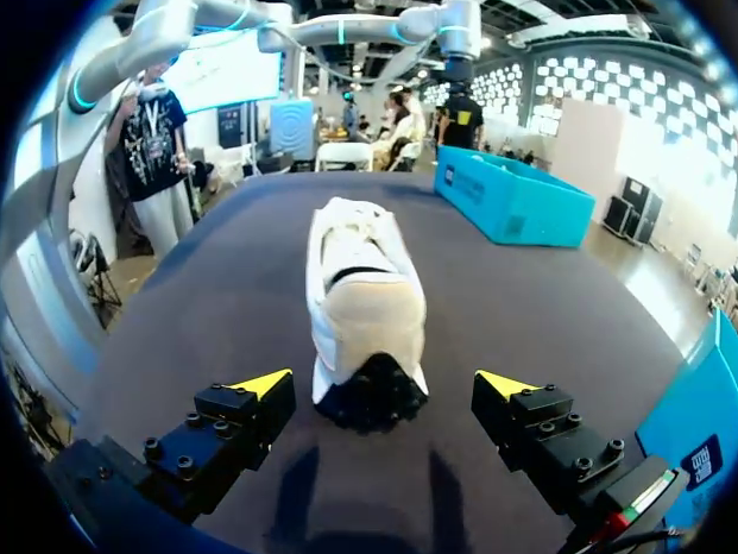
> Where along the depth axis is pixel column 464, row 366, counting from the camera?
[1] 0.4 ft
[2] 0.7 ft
[2] 0.7 ft
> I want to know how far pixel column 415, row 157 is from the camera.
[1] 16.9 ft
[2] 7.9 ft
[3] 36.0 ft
[2] 7.9 ft
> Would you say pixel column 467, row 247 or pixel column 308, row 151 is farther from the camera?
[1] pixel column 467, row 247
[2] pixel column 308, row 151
[2] pixel column 308, row 151
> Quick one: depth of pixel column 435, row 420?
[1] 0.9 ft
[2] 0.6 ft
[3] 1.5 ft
[2] 0.6 ft
